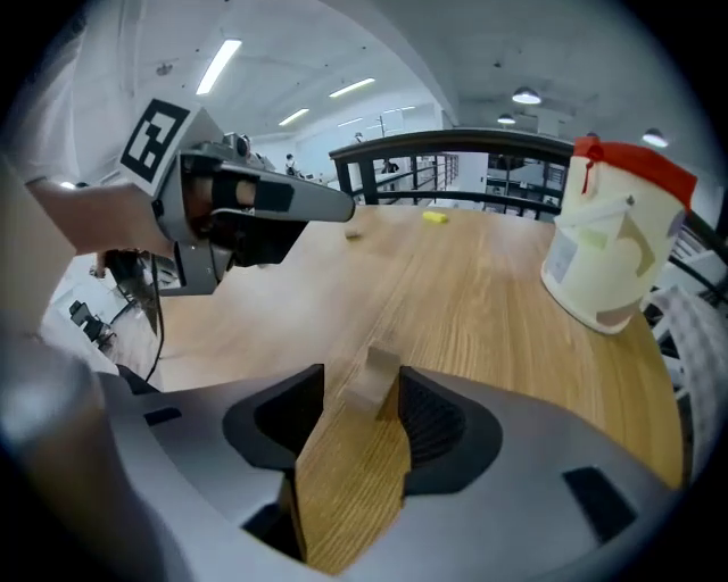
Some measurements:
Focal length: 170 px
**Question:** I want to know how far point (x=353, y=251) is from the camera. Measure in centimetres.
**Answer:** Approx. 37.3 centimetres

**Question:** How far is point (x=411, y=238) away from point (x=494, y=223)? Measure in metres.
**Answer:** Approx. 0.261 metres

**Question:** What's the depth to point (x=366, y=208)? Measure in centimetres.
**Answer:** Approx. 64.8 centimetres

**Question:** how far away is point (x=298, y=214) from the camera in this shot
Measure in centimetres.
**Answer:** Approx. 10.9 centimetres

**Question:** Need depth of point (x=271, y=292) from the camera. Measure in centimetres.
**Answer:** Approx. 30.3 centimetres

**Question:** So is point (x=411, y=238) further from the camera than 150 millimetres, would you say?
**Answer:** Yes

